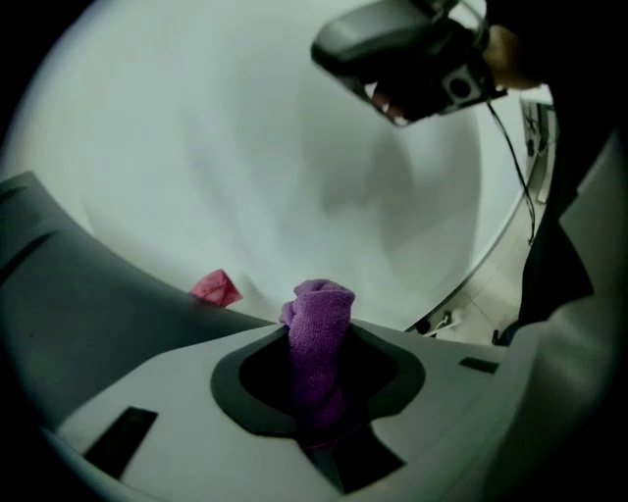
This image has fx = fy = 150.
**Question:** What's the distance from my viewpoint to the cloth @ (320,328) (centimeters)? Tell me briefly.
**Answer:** The depth is 7.6 cm.

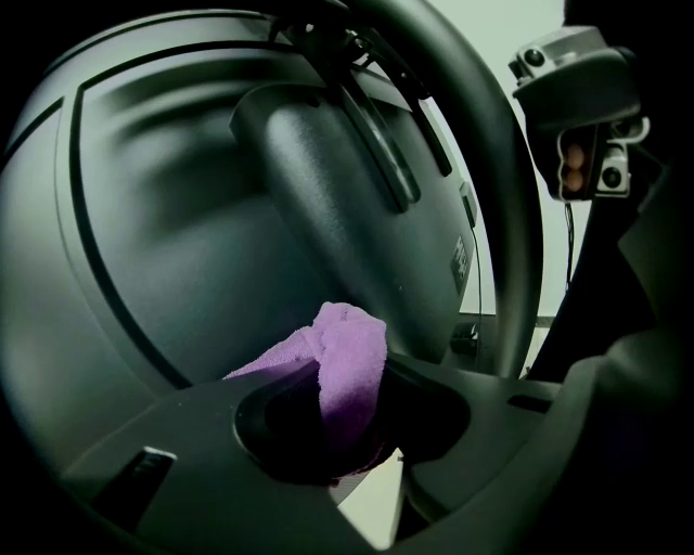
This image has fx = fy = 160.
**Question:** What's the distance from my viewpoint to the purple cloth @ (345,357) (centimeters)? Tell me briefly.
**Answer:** The depth is 7.8 cm.

